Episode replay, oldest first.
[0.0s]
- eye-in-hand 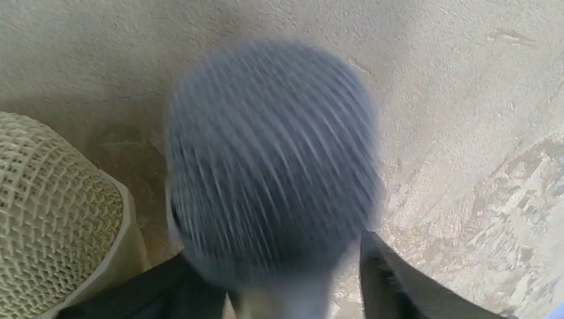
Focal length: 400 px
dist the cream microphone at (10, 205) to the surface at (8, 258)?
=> 0.4 inches
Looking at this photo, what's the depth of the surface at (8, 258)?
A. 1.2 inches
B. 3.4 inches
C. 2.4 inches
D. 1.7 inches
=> B. 3.4 inches
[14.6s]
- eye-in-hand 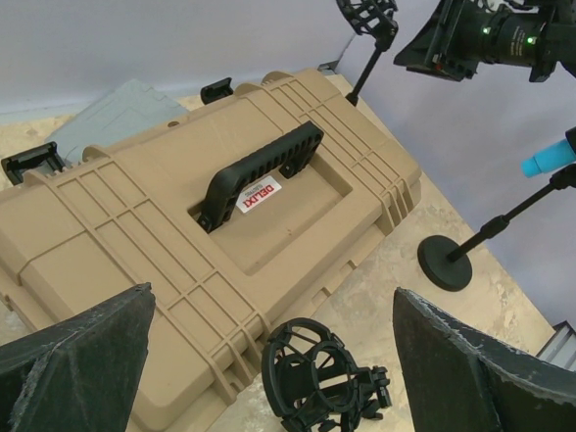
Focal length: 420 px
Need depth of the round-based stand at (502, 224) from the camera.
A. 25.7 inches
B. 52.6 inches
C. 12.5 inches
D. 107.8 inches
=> A. 25.7 inches
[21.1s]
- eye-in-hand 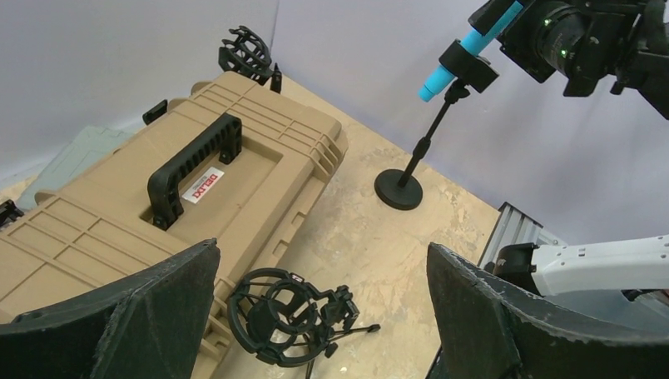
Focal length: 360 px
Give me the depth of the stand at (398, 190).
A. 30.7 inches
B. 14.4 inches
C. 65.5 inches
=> A. 30.7 inches
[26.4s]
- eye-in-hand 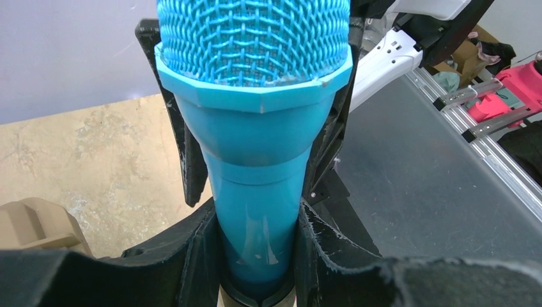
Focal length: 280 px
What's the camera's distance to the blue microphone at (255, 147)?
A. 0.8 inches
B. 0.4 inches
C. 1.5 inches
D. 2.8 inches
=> D. 2.8 inches
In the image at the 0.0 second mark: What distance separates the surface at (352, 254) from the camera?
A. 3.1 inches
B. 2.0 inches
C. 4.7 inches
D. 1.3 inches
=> C. 4.7 inches
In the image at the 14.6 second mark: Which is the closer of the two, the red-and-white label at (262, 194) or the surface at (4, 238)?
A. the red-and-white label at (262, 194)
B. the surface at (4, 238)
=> B. the surface at (4, 238)
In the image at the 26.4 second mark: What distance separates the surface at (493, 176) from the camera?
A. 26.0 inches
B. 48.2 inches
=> A. 26.0 inches
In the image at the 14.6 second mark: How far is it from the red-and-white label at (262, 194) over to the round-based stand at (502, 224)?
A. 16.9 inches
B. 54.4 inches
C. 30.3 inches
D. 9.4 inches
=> A. 16.9 inches
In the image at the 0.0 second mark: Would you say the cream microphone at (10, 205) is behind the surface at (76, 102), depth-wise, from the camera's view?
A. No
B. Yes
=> A. No
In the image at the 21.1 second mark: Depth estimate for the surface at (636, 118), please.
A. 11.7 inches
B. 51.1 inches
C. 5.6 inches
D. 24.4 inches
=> D. 24.4 inches
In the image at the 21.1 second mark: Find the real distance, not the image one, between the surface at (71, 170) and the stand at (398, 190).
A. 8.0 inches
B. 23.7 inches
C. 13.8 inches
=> B. 23.7 inches
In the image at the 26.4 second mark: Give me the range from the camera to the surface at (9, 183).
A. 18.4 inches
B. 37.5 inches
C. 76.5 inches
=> A. 18.4 inches
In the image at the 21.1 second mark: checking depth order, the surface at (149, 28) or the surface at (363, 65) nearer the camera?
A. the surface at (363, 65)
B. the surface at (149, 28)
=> B. the surface at (149, 28)
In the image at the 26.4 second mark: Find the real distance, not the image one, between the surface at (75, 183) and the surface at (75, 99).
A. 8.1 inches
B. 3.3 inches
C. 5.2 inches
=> A. 8.1 inches
